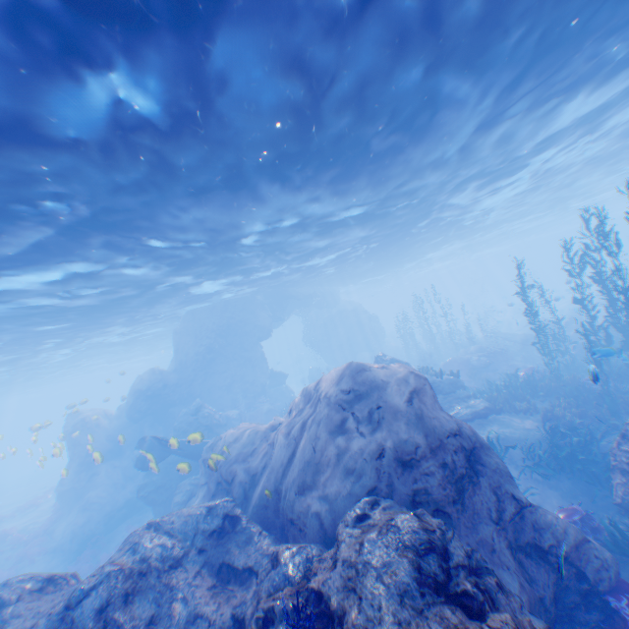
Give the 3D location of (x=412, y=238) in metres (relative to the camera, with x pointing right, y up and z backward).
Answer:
(8.91, 6.94, -28.64)

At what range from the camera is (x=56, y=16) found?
16.3ft

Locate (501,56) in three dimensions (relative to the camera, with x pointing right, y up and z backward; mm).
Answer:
(5349, 7370, -8984)

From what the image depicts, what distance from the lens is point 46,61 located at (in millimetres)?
5535

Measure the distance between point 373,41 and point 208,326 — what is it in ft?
82.5

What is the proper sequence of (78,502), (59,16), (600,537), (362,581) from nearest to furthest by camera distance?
(362,581) → (59,16) → (600,537) → (78,502)

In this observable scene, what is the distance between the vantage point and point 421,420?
6383 mm

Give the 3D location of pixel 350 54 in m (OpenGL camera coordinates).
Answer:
(0.84, 6.07, -7.34)

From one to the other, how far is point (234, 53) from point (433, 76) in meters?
5.76

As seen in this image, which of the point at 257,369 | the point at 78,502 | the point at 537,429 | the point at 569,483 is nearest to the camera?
the point at 569,483

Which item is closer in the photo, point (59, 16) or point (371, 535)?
point (371, 535)

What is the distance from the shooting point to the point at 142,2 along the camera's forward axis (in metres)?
5.13

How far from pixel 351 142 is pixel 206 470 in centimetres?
1364

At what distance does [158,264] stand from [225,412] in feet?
45.1

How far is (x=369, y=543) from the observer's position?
4414 millimetres

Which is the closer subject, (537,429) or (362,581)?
(362,581)

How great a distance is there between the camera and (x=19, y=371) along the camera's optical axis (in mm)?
32906

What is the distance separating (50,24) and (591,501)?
56.2ft

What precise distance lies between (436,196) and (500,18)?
1191cm

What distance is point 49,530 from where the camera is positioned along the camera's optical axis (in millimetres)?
21266

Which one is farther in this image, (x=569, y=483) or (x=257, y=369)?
(x=257, y=369)

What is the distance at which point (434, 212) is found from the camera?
22688mm

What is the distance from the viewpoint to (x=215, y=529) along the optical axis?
7363 mm
